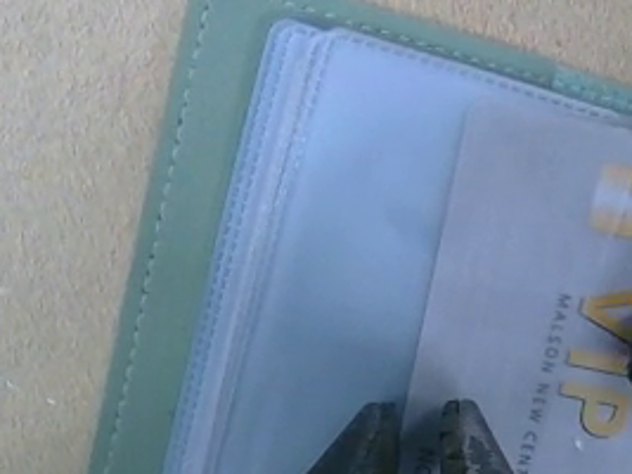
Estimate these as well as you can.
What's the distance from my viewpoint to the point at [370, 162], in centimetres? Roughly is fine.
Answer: 15 cm
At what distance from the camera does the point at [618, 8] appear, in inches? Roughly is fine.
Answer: 6 in
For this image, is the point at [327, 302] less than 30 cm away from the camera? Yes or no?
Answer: Yes
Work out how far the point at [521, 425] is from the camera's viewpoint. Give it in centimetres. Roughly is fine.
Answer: 16 cm
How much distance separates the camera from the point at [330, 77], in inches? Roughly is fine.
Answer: 6 in
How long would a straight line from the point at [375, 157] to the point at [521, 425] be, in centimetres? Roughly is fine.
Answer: 5 cm
